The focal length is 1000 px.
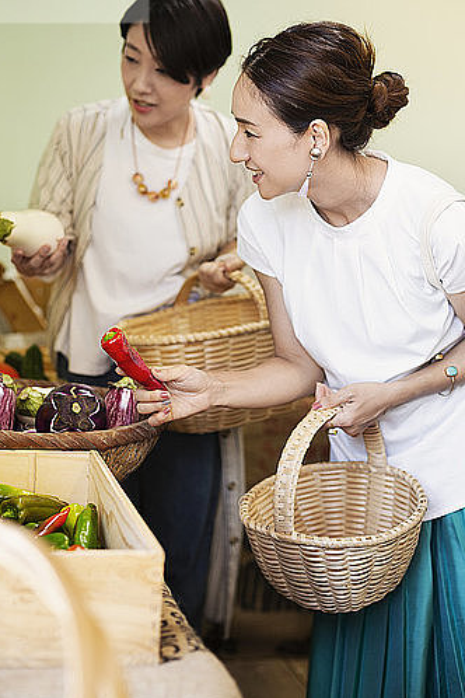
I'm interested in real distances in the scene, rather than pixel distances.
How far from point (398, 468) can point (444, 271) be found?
39cm

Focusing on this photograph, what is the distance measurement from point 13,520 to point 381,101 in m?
0.96

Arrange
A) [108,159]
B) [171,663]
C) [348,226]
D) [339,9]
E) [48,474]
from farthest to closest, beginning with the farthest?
[339,9] > [108,159] > [348,226] > [48,474] > [171,663]

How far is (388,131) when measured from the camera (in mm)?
3924

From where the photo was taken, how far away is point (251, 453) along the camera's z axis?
3.19m

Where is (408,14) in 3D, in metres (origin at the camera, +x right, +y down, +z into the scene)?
(0.67, -1.27, 3.81)

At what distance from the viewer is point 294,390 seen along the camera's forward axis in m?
2.00

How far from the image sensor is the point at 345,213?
1.83 m

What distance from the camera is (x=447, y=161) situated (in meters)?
3.89

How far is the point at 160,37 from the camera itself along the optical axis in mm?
2269

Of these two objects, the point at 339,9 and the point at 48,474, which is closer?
the point at 48,474

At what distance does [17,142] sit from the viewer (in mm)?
4759

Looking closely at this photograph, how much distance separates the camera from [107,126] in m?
2.52

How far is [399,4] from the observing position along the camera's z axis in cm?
381

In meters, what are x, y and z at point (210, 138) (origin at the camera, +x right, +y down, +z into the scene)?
(-0.06, -0.54, 2.56)

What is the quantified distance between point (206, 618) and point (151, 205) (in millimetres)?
1243

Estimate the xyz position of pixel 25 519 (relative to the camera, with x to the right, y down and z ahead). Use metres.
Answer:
(-0.29, 0.24, 1.39)

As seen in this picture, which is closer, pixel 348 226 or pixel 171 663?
pixel 171 663

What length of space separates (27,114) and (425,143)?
191 cm

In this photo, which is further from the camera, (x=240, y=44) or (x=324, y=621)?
(x=240, y=44)

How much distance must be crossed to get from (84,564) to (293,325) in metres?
0.96

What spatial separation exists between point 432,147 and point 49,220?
80.2 inches

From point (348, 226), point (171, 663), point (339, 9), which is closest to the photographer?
point (171, 663)
